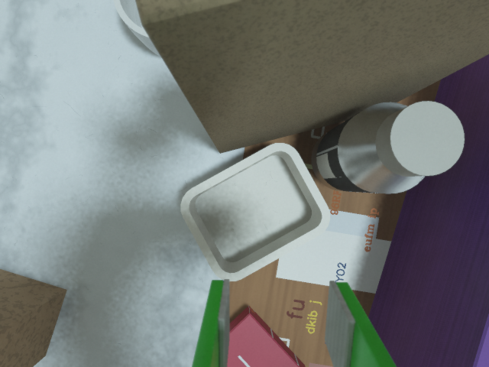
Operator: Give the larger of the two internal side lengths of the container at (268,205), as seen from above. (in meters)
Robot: 0.072
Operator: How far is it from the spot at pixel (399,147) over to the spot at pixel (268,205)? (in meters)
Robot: 0.106
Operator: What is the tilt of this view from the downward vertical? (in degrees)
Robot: 1
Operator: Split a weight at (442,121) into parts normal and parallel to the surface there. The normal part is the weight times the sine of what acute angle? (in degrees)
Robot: 90
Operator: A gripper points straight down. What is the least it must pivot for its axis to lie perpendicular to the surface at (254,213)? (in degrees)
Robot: 0
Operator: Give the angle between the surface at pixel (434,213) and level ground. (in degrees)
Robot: 90
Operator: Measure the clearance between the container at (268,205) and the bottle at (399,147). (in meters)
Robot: 0.010
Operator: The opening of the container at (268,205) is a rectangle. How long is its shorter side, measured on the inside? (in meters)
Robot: 0.054
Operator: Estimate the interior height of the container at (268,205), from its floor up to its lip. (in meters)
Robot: 0.026
